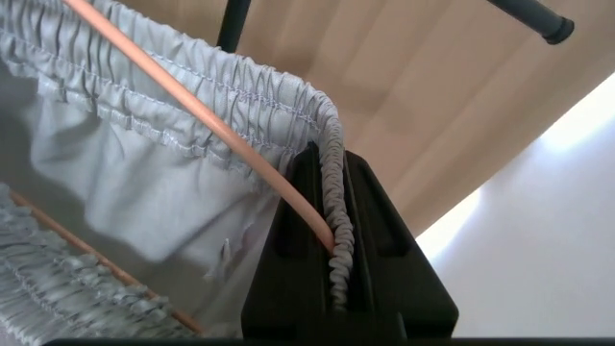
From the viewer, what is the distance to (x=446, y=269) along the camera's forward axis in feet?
2.988

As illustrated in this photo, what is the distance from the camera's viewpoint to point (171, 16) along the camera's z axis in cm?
51.8
